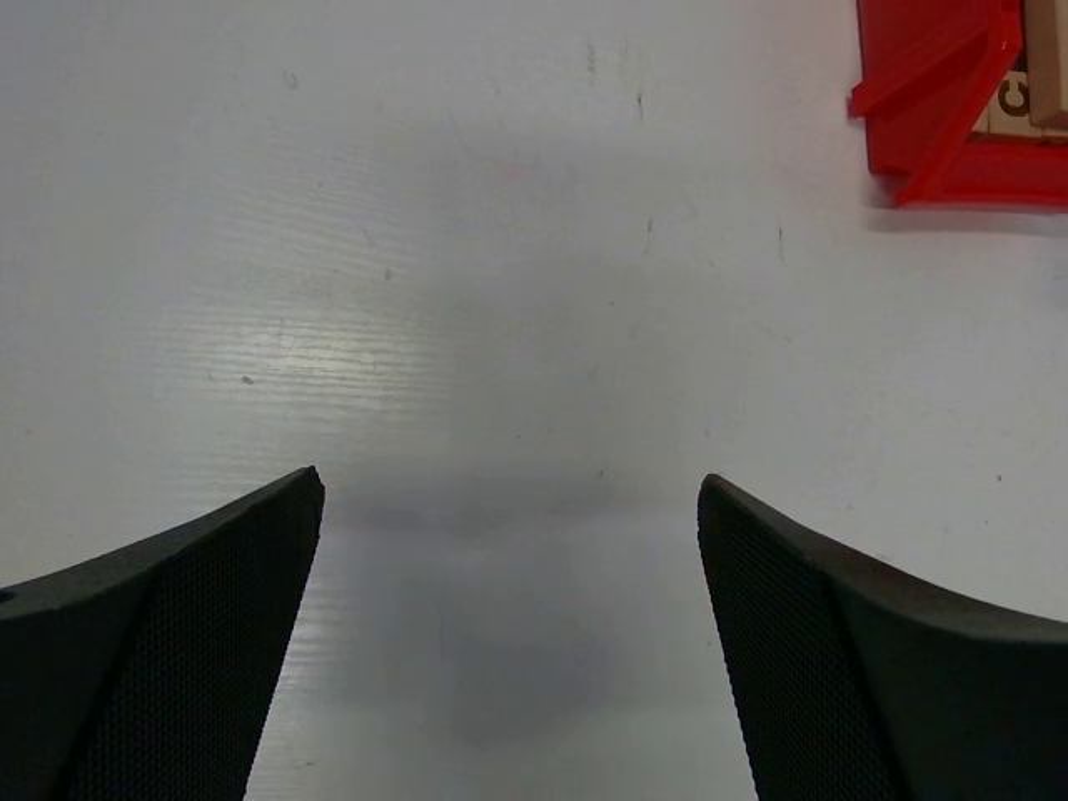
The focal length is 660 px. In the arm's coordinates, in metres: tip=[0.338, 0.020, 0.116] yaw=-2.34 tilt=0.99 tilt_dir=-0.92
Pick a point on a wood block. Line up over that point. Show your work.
Wood block: pixel (1040, 59)
Going straight down, the gripper lands at: (454, 475)
Offset right in the image ≈ 0.252 m
Offset up in the image ≈ 0.185 m
Image right, in the arm's axes = (cos(yaw), sin(yaw)) = (cos(-2.34), sin(-2.34)) = (-0.696, -0.718)
Image up, in the arm's axes = (-sin(yaw), cos(yaw)) = (0.718, -0.696)
Move = offset right × image right + offset up × image up = 0.252 × (-0.696, -0.718) + 0.185 × (0.718, -0.696) = (-0.043, -0.310) m
Target = tip + move = (0.338, 0.020) + (-0.043, -0.310) = (0.295, -0.290) m
Length of the move = √((-0.043)² + (-0.310)²) = 0.313 m
Lined up to begin with (within 0.02 m)? 0.313 ≥ 0.02, so no
